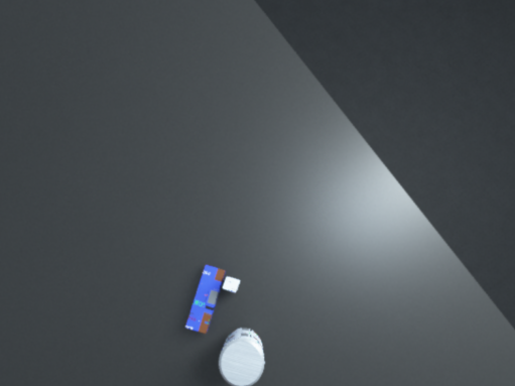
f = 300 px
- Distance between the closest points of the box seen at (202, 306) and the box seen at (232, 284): 0.009 meters
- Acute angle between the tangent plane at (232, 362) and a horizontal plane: 0 degrees
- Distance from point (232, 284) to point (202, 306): 0.084 meters
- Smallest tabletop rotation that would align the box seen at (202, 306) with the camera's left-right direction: 74 degrees
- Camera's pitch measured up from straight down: 15 degrees
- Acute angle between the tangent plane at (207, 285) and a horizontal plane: 0 degrees
